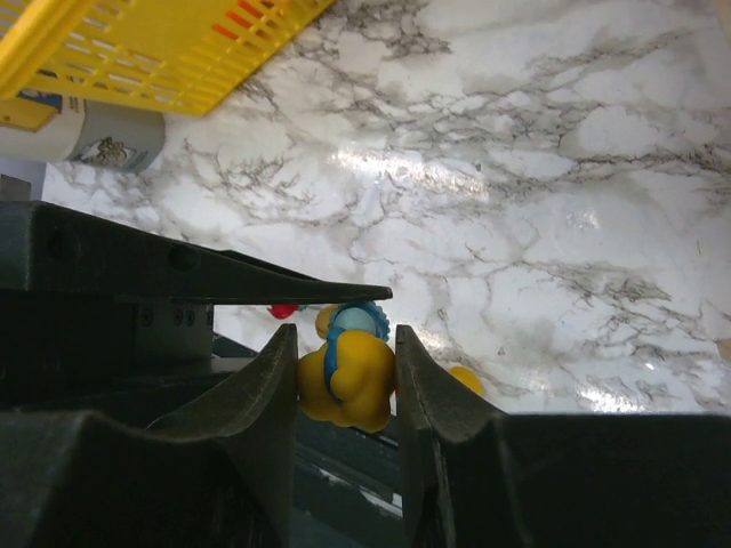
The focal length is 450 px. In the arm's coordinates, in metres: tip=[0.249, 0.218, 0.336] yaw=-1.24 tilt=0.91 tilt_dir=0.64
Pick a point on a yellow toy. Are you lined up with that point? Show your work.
Yellow toy: pixel (346, 379)
Where the gripper would land if lowered straight down: (350, 335)
Gap right in the picture ~ 0.014 m
Gap up in the picture ~ -0.006 m
Picture right, in the arm's axes = (cos(yaw), sin(yaw)) = (cos(-1.24), sin(-1.24)) = (0.325, -0.946)
Picture up, in the arm's axes = (-sin(yaw), cos(yaw)) = (0.946, 0.325)
Move = gap right * picture right + gap up * picture up = 0.014 * (0.325, -0.946) + (-0.006) * (0.946, 0.325) = (-0.001, -0.015) m
New position = tip + move = (0.249, 0.218) + (-0.001, -0.015) = (0.248, 0.203) m
Length of the move = sqrt((-0.001)**2 + (-0.015)**2) = 0.015 m
Lined up (within 0.02 m)? 0.015 < 0.02, so yes
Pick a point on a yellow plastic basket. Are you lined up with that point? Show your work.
Yellow plastic basket: pixel (174, 56)
Where the gripper would land if lowered straight down: (350, 335)
Gap right in the picture ~ -0.266 m
Gap up in the picture ~ 0.225 m
Picture right, in the arm's axes = (cos(yaw), sin(yaw)) = (cos(-1.24), sin(-1.24)) = (0.325, -0.946)
Picture up, in the arm's axes = (-sin(yaw), cos(yaw)) = (0.946, 0.325)
Move = gap right * picture right + gap up * picture up = -0.266 * (0.325, -0.946) + 0.225 * (0.946, 0.325) = (0.126, 0.325) m
New position = tip + move = (0.249, 0.218) + (0.126, 0.325) = (0.375, 0.543) m
Length of the move = sqrt(0.126**2 + 0.325**2) = 0.349 m
Lined up (within 0.02 m)? 0.349 >= 0.02, so no
